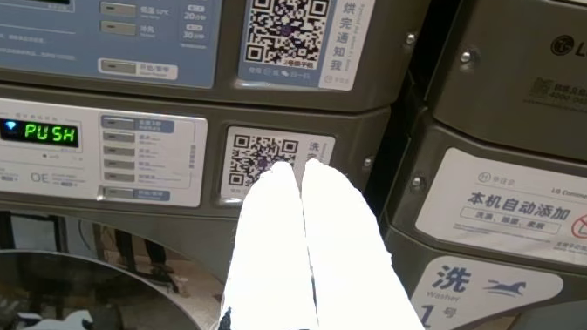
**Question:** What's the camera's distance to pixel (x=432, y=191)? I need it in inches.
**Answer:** about 22.5in

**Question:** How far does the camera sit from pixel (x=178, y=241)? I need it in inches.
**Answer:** about 23.4in

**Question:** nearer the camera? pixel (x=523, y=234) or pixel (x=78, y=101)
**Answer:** pixel (x=78, y=101)

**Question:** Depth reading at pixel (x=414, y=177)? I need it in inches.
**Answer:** about 22.7in

